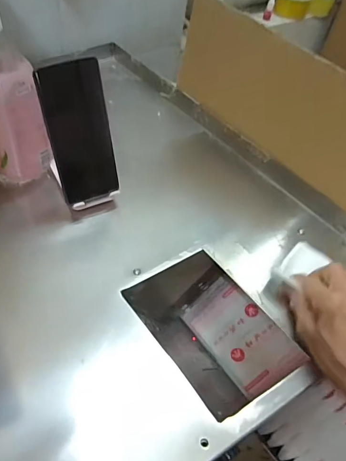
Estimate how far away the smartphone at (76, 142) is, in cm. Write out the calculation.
Edges: (62, 60), (95, 206)
True size across the line of sight ≈ 18.4 cm
Size in pixels = √((95 − 62)² + (206 − 60)²) = 150 px
Focal length ≈ 370 px
Depth = focal length × true size / size in pixels = 370 × 18.4 / 150 = 45.4 cm
